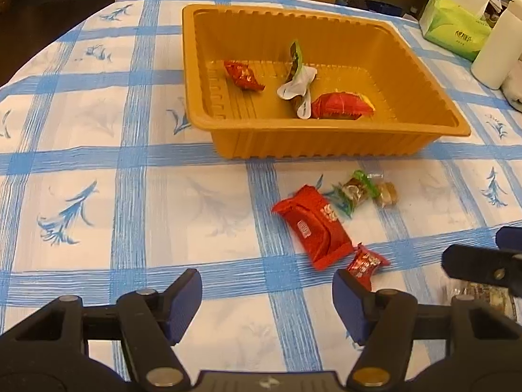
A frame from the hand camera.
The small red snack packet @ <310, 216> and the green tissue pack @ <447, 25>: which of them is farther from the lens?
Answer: the green tissue pack
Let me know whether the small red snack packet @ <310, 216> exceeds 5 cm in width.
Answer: no
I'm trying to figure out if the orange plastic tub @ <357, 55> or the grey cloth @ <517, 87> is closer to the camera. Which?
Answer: the orange plastic tub
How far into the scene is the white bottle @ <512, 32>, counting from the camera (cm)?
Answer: 44.9 cm
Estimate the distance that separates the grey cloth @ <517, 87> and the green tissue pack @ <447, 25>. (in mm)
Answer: 178 mm
